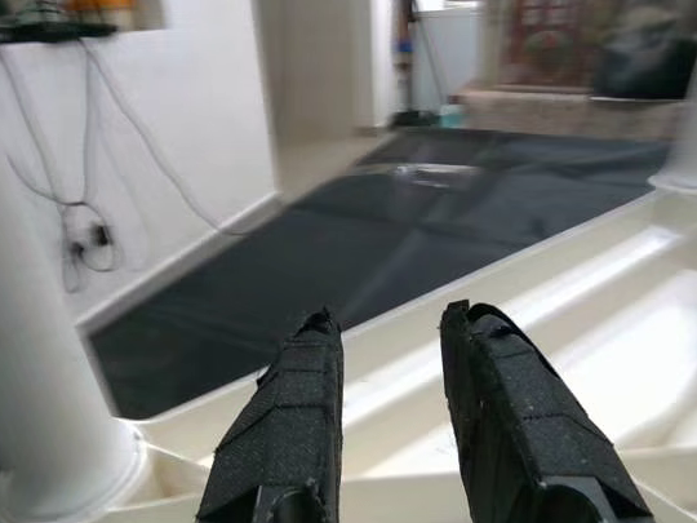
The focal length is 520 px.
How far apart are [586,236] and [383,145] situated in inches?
15.98

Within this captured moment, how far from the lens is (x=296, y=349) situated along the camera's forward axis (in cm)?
8.3

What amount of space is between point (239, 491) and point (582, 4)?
40.33 inches

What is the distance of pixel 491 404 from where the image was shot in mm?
71

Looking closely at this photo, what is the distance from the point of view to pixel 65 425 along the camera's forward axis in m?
0.18

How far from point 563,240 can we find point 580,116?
2.130 ft

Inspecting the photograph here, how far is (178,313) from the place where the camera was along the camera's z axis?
0.36 metres

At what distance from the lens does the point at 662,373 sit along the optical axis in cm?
25.2

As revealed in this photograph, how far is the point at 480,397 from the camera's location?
76mm

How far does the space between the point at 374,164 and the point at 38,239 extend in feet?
1.67

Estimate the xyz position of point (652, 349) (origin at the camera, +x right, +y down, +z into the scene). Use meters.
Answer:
(0.156, 0.045, 0.268)

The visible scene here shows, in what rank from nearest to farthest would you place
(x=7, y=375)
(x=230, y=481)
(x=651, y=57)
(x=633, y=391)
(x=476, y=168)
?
(x=230, y=481) < (x=7, y=375) < (x=633, y=391) < (x=476, y=168) < (x=651, y=57)

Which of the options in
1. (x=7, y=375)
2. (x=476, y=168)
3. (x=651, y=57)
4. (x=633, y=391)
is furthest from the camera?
(x=651, y=57)

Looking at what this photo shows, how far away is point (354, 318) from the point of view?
1.097 feet

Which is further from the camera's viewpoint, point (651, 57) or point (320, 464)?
point (651, 57)

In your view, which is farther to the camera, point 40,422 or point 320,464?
point 40,422

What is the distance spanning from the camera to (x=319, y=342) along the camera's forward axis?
0.277ft

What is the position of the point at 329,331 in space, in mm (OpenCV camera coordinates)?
(-3, 12, 89)

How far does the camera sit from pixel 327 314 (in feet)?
0.31

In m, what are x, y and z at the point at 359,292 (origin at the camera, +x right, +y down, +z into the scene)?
(0.008, 0.022, 0.365)

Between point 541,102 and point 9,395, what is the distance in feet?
3.11

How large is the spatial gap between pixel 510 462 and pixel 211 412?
201 millimetres

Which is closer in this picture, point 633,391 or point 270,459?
point 270,459
